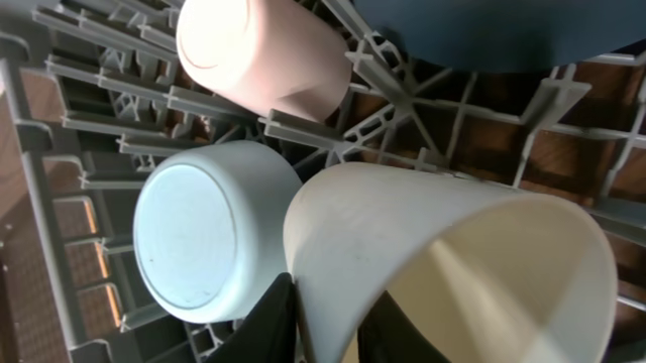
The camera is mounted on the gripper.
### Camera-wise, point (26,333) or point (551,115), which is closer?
point (551,115)

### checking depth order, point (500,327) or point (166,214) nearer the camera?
point (500,327)

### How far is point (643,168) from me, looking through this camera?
about 162 millimetres

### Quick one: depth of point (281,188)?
about 187 millimetres

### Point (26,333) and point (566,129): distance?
about 665 millimetres

